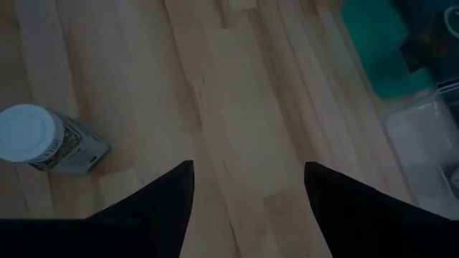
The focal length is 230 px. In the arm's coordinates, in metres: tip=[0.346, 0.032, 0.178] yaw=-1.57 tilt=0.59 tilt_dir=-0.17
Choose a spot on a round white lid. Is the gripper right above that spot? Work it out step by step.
Round white lid: at (27, 125)
Spot straight below the gripper: (222, 177)
Error right in the picture ~ -0.156 m
Error up in the picture ~ 0.036 m
Picture right, in the arm's axes = (cos(yaw), sin(yaw)) = (cos(-1.57), sin(-1.57)) = (0.001, -1.000)
Picture up, in the arm's axes = (-sin(yaw), cos(yaw)) = (1.000, 0.001)
Move = error right * picture right + error up * picture up = -0.156 * (0.001, -1.000) + 0.036 * (1.000, 0.001) = (0.036, 0.156) m
Goal = tip + move = (0.346, 0.032) + (0.036, 0.156) = (0.382, 0.188) m
Length of the move = sqrt(0.036**2 + 0.156**2) = 0.160 m
Lined up (within 0.02 m)? 0.160 >= 0.02, so no
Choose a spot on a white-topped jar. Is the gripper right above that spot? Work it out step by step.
White-topped jar: at (46, 140)
Spot straight below the gripper: (222, 177)
Error right in the picture ~ -0.141 m
Error up in the picture ~ 0.024 m
Picture right, in the arm's axes = (cos(yaw), sin(yaw)) = (cos(-1.57), sin(-1.57)) = (0.001, -1.000)
Picture up, in the arm's axes = (-sin(yaw), cos(yaw)) = (1.000, 0.001)
Move = error right * picture right + error up * picture up = -0.141 * (0.001, -1.000) + 0.024 * (1.000, 0.001) = (0.024, 0.141) m
Goal = tip + move = (0.346, 0.032) + (0.024, 0.141) = (0.370, 0.173) m
Length of the move = sqrt(0.024**2 + 0.141**2) = 0.143 m
Lined up (within 0.02 m)? 0.143 >= 0.02, so no
